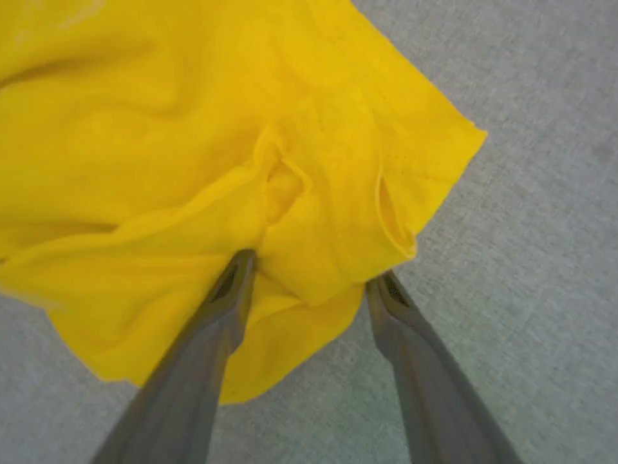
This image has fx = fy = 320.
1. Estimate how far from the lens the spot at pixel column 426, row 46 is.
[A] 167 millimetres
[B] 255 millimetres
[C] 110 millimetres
[C]
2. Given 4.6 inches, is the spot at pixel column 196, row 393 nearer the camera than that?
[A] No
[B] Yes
[B]
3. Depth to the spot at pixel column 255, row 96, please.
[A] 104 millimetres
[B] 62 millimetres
[A]
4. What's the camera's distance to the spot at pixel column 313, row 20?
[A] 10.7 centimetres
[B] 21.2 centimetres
[A]
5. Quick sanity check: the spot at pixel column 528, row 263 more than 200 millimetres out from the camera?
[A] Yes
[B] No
[B]
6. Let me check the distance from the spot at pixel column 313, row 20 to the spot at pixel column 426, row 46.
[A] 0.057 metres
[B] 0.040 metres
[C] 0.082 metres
[B]
